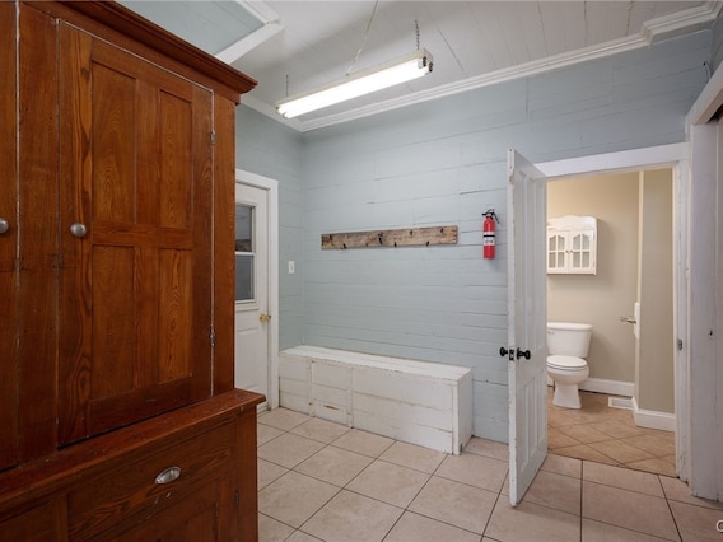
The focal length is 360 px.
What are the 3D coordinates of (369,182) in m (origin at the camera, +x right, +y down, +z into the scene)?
(0.08, -0.86, 3.51)

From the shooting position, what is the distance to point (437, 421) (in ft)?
9.07

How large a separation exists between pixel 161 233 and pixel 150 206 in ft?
0.31

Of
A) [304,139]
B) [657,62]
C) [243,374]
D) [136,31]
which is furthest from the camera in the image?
[304,139]

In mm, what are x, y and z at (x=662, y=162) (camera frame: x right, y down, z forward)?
(1977, -715, 2371)

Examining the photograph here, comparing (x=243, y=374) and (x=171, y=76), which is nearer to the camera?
(x=171, y=76)

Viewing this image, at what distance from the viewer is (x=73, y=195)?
1.05 meters

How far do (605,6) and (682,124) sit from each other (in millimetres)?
905

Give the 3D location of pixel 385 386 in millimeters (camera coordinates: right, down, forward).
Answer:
(195, 959, 2993)

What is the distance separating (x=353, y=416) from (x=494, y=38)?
3.11 meters

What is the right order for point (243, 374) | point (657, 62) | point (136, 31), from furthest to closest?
point (243, 374)
point (657, 62)
point (136, 31)

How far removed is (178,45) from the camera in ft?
4.19

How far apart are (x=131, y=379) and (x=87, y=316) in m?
0.26

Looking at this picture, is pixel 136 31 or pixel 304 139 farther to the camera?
pixel 304 139

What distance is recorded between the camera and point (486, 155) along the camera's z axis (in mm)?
2942

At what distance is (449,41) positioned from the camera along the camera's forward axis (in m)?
2.48

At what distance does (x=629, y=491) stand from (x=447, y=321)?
1.58 meters

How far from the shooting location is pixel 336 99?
2.48m

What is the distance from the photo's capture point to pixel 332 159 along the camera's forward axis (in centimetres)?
372

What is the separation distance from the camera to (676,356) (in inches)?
94.0

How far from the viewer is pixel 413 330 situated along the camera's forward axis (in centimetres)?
328

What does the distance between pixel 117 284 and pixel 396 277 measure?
2.48m

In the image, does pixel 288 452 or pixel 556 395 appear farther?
pixel 556 395
